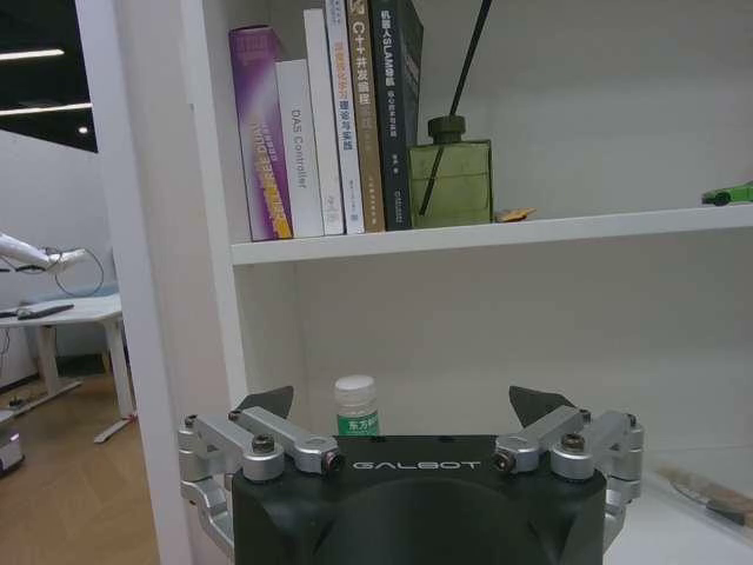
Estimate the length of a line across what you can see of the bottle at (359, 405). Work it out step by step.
Real span ≈ 3.6 cm
Edges: (338, 407), (375, 404)
Span in pixels = √((375 - 338)² + (407 - 404)²) = 37 px
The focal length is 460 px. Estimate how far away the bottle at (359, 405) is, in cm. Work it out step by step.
Depth = focal length · real span / span in pixels = 460 · 3.6 / 37 = 44.8 cm
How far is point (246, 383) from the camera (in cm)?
42.5
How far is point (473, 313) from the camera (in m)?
0.649
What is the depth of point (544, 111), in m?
0.610
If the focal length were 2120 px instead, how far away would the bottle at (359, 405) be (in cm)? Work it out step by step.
Depth = focal length · real span / span in pixels = 2120 · 3.6 / 37 = 206.3 cm
